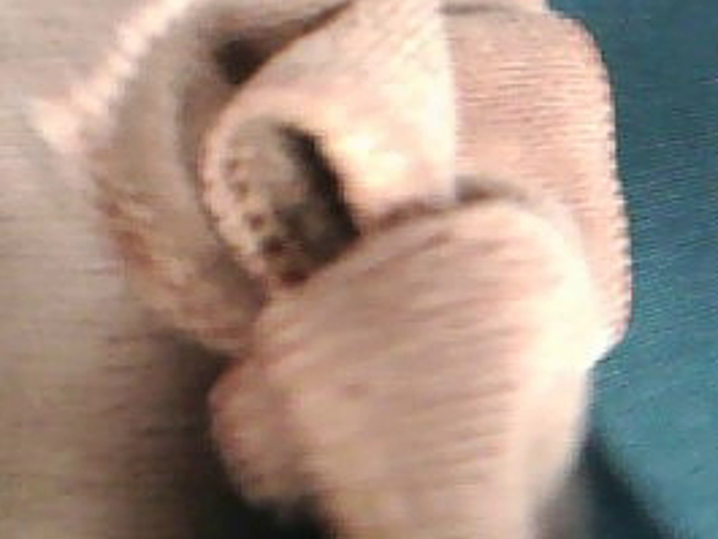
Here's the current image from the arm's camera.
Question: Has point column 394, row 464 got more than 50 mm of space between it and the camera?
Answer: Yes

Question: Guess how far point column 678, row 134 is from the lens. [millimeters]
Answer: 268 mm

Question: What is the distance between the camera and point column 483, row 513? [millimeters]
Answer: 82 mm

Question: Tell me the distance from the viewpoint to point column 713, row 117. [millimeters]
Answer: 273 mm

